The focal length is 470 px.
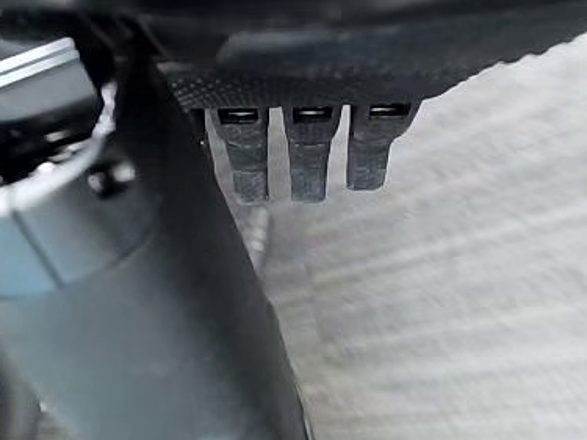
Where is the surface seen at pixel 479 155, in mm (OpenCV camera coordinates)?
(256, -88, 679)

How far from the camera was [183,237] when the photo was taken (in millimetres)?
60

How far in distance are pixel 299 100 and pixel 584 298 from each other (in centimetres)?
58.9

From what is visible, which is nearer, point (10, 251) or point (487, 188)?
point (10, 251)

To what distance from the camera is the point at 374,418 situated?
66.7 cm

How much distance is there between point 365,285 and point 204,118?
61.5 centimetres

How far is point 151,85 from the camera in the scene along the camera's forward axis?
60mm

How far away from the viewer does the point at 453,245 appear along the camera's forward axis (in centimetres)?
66.9

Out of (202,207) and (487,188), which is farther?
(487,188)

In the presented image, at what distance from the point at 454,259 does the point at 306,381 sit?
0.961 ft

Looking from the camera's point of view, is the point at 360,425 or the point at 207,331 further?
the point at 360,425

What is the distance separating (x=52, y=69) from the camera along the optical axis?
5.3 centimetres

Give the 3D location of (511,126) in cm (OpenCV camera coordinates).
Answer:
(29.3, -12.6, 66.8)

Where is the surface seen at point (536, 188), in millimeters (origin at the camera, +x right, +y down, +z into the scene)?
(309, -39, 629)

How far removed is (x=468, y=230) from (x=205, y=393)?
0.645m

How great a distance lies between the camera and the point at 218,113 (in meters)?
0.126

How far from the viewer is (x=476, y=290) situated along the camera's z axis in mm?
636

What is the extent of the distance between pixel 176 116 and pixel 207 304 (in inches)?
1.01

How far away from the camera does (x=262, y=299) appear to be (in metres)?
0.080

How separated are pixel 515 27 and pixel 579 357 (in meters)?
0.615

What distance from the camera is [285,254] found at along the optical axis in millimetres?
820
